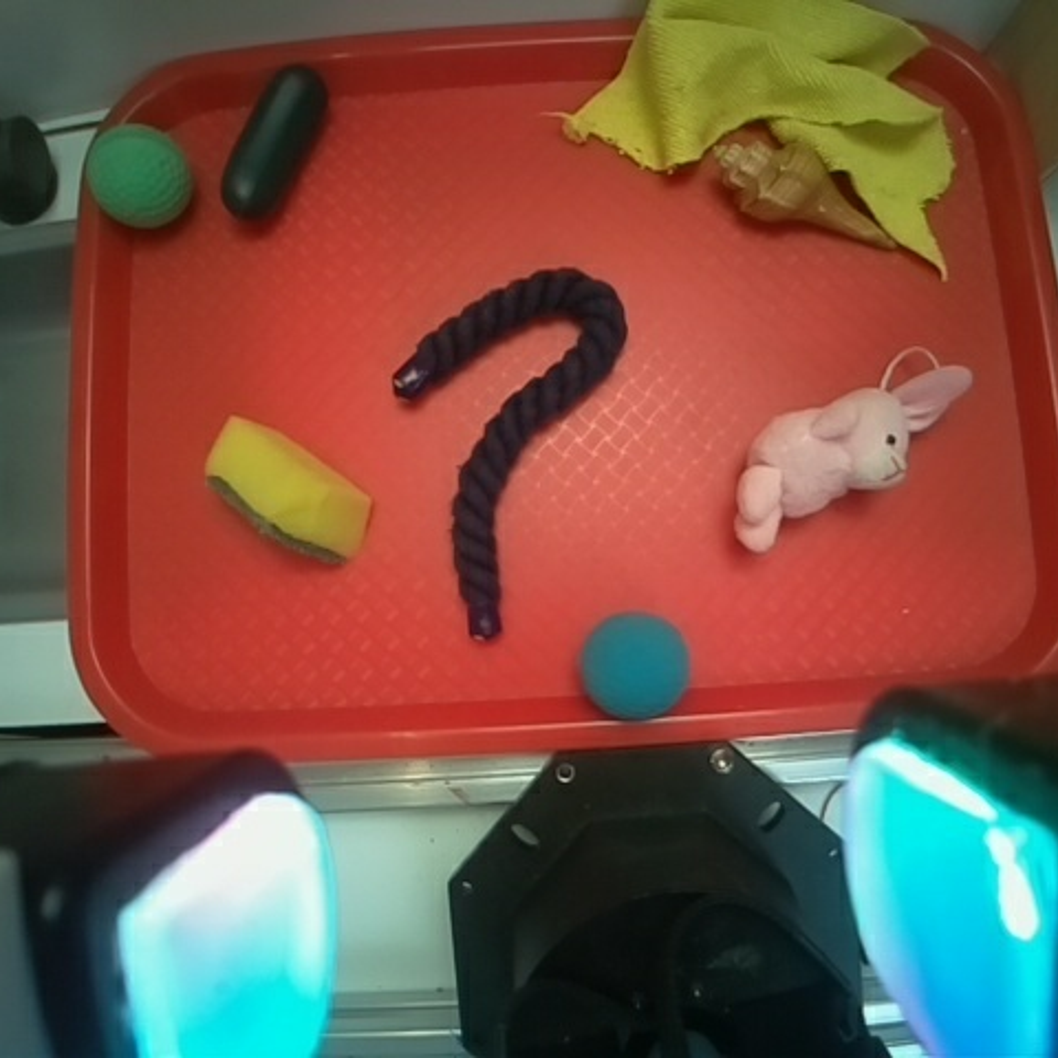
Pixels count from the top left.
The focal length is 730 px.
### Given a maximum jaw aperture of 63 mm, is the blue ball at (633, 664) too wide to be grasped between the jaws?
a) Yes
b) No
b) No

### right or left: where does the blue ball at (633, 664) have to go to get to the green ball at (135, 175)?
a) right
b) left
b) left

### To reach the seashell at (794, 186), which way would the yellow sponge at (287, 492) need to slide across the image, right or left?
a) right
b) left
a) right

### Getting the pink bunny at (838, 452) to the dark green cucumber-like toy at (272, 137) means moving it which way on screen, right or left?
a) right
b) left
b) left

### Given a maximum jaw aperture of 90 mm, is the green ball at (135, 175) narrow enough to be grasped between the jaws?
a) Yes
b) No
a) Yes

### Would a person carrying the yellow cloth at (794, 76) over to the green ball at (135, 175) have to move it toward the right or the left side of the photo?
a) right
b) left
b) left

